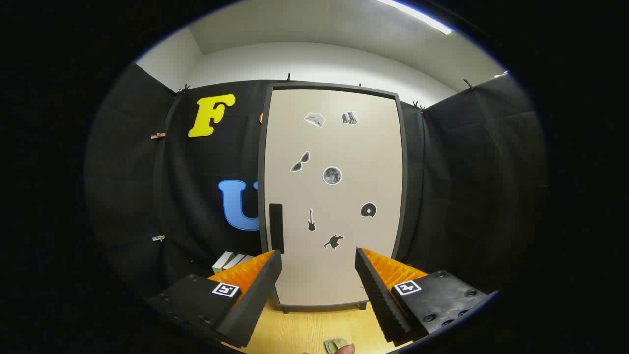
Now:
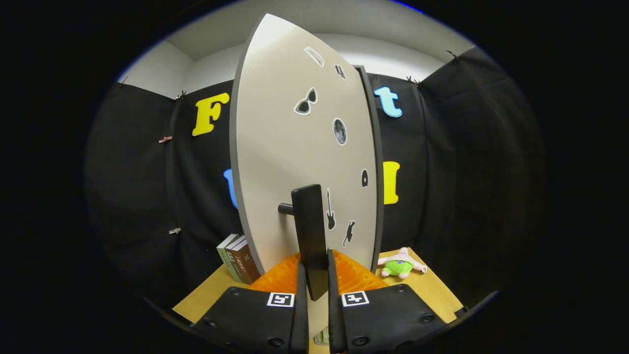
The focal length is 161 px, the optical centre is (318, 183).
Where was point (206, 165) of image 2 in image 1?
[199, 172]
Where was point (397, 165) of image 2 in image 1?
hidden
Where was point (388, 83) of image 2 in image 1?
hidden
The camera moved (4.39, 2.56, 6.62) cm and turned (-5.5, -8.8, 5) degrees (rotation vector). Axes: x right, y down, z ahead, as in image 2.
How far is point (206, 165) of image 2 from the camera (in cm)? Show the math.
Same point in image 1: (199, 172)
Lens distortion: too large to triangulate
Estimated depth: about 77.1 cm
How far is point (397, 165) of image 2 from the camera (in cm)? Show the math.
Same point in image 1: hidden, so can't triangulate
Estimated depth: about 97.4 cm
